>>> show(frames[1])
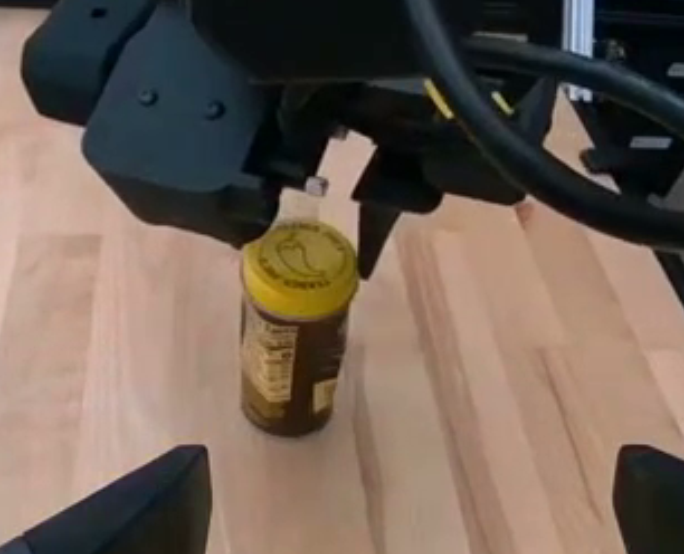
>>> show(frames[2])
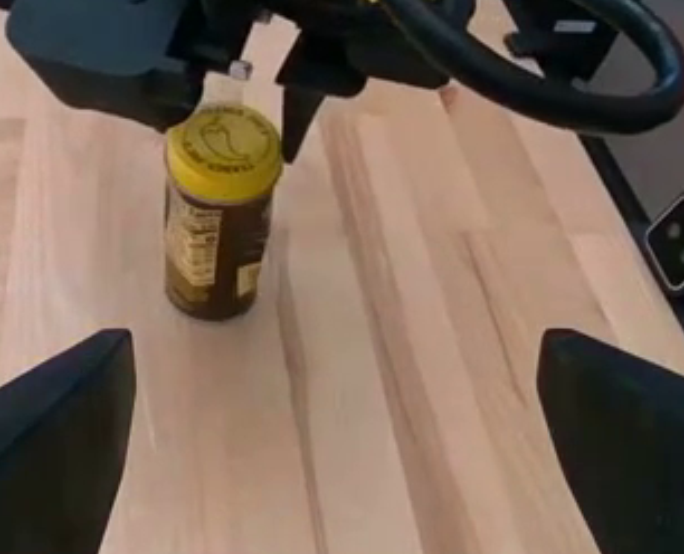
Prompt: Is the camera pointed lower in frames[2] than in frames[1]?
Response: Yes.

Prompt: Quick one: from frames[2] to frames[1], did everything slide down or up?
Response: Down.

